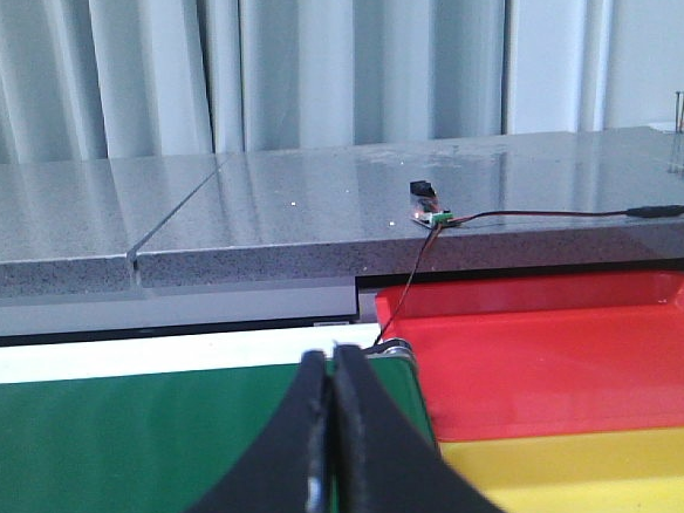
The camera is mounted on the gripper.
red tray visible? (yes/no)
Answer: Yes
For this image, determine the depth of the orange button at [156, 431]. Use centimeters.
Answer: Not in the image
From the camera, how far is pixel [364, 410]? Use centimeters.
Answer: 8.7
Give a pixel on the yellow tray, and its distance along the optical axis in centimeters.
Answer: [588, 477], 38.2 centimeters
